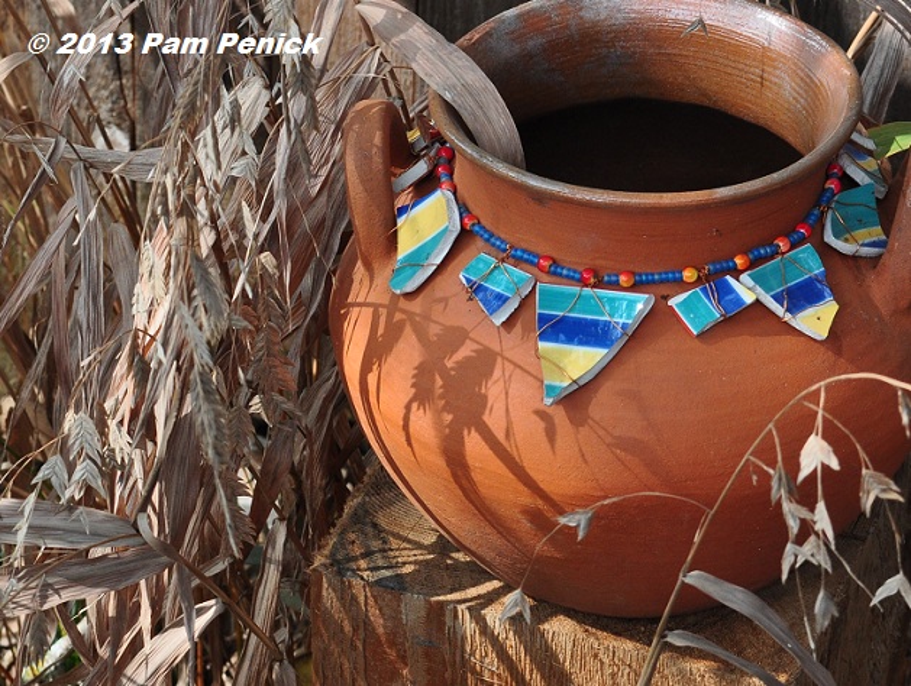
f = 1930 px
Q1. Say how far the dry grass blade at <264, 605> is from the pot handle at <374, 177>. Report lengths in millimetres.
A1. 266 mm

Q2. Actual length of the pot handle at <374, 177>, please. Report lengths in millimetres.
A2. It measures roughly 90 mm.

Q3. How wide is the pot handle at <374, 177>, for grasping purposes? Report lengths in millimetres.
A3. Approximately 30 mm.

Q4. Is the striped ceramic shard at <582, 333>'s width bigger than 140 mm? Yes or no?
A4. No.

Q5. Edge to edge, how wide is the dry grass blade at <264, 605>? Report lengths in millimetres.
A5. About 12 mm across.

Q6. Seen from the camera, which is farther off, the striped ceramic shard at <582, 333> or the dry grass blade at <264, 605>?
A6. That would be the dry grass blade.

Q7. Estimate depth: the bead string at <632, 275>. Report lengths in millimetres.
A7. Approximately 945 mm.

